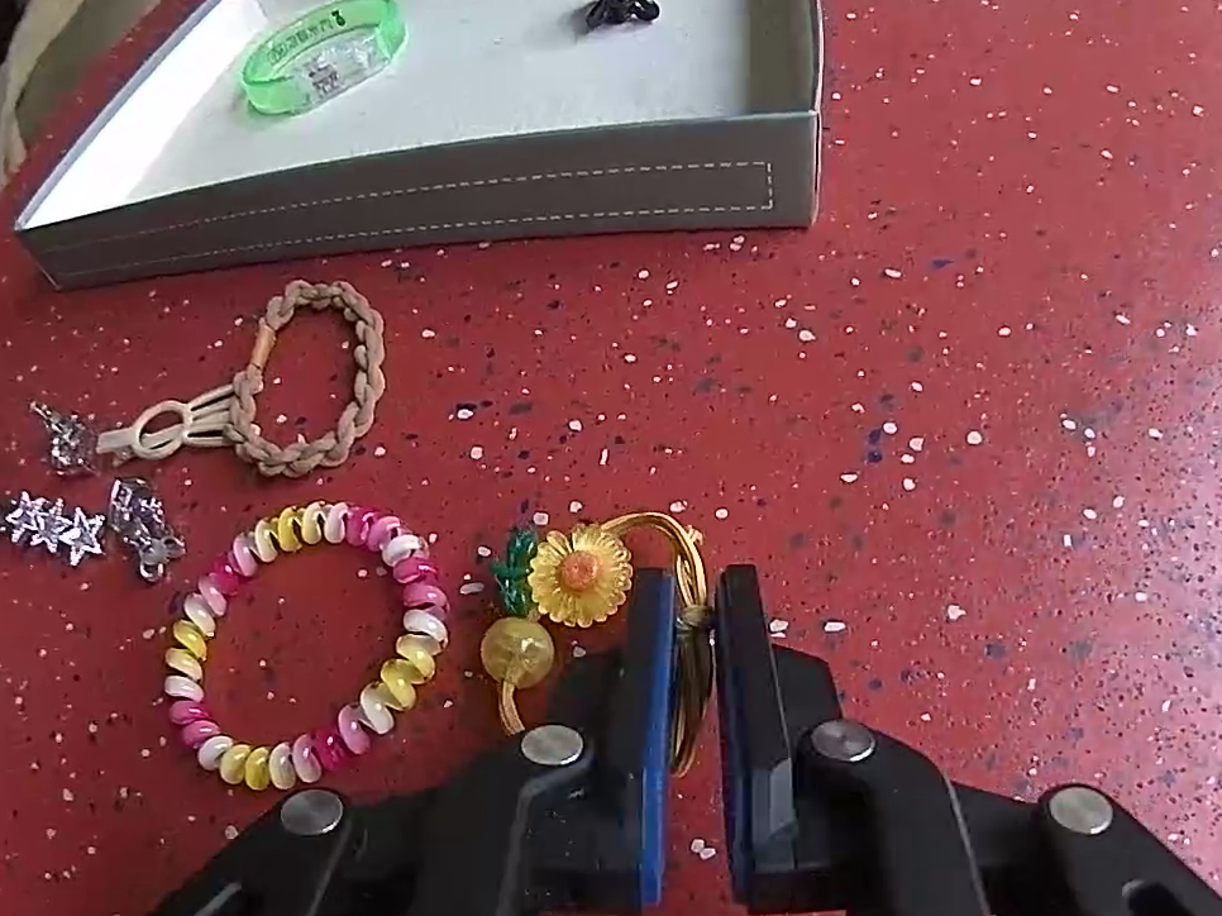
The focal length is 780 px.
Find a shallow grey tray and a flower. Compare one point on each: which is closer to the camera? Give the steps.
Shallow grey tray: pixel (486, 79), depth ≈ 25.6 cm
Flower: pixel (577, 569), depth ≈ 13.6 cm
Compare the depths: 13.6 < 25.6
Answer: flower
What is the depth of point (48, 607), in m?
0.156
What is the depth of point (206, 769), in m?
0.129
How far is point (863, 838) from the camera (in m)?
0.061
